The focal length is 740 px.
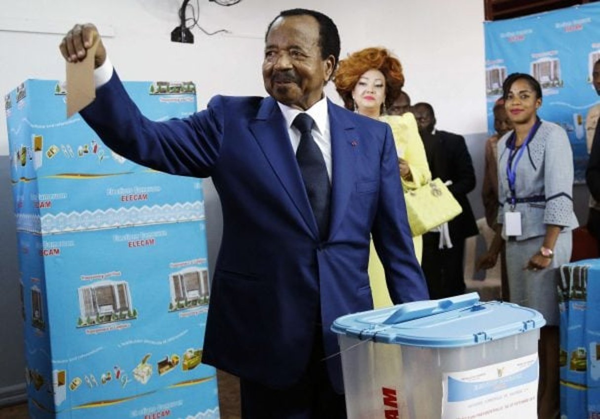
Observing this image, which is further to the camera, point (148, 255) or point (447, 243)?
point (447, 243)

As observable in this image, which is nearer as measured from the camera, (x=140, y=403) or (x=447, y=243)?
(x=140, y=403)

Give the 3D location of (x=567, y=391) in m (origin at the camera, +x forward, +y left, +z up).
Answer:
(3.29, -1.20, -0.81)

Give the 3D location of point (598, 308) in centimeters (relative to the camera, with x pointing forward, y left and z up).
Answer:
(313, -127, -42)

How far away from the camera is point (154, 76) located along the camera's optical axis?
478cm

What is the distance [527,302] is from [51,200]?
2245 millimetres

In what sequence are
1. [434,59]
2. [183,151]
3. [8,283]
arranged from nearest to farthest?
[183,151] → [8,283] → [434,59]

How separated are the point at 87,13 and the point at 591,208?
3250 millimetres

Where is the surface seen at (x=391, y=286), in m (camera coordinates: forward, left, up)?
(1.78, -0.22, -0.19)

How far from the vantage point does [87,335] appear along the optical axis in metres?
3.30

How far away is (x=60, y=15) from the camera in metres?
4.42

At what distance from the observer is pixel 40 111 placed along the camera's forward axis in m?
3.17

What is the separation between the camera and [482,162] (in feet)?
20.1

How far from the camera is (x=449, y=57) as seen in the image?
6020 mm

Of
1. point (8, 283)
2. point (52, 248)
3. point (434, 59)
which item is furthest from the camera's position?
point (434, 59)

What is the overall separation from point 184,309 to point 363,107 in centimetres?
133

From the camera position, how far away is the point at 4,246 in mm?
4281

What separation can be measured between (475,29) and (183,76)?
249 cm

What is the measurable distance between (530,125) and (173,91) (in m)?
1.72

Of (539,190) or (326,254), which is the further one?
(539,190)

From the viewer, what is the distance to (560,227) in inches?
132

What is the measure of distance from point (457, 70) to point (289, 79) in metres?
4.63

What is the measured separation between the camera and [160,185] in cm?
346
